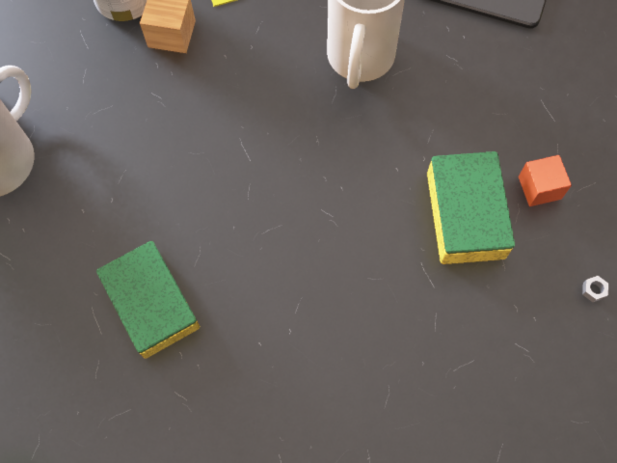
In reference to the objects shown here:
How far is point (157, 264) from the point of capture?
0.693m

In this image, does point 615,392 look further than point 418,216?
No

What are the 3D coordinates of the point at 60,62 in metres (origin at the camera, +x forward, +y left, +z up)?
(0.801, 0.253, 0.172)

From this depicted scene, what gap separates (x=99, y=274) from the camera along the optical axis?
690 millimetres

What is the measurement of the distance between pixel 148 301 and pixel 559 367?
1.185 ft

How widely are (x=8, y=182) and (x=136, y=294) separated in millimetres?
173

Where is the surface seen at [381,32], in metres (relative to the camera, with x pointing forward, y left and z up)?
(0.717, -0.066, 0.181)

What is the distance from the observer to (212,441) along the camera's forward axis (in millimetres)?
665

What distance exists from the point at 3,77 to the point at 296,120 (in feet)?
0.891

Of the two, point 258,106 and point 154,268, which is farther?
point 258,106

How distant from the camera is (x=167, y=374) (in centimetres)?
68.6

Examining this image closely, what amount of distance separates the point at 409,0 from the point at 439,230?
26.6cm

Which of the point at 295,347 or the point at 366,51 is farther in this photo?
the point at 366,51

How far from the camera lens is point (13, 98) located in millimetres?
786

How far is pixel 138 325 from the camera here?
0.673 metres

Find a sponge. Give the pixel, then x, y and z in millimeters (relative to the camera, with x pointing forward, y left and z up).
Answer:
[147, 299], at (681, 139, -59)

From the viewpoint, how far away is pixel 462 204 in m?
0.703

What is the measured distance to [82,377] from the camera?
685 mm
